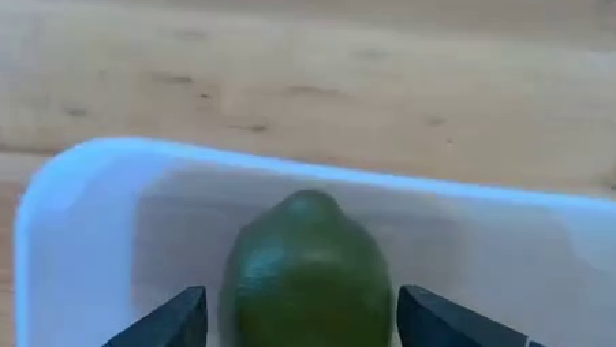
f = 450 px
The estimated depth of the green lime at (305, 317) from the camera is 0.103 m.
